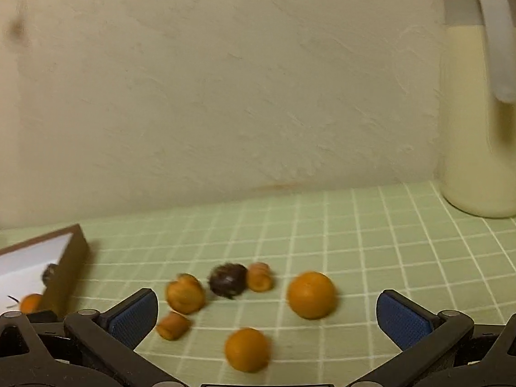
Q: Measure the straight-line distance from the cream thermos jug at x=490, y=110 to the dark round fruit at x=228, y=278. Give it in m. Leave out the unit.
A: 0.307
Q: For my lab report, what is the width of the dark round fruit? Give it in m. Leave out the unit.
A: 0.036
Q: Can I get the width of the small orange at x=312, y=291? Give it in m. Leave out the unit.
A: 0.039
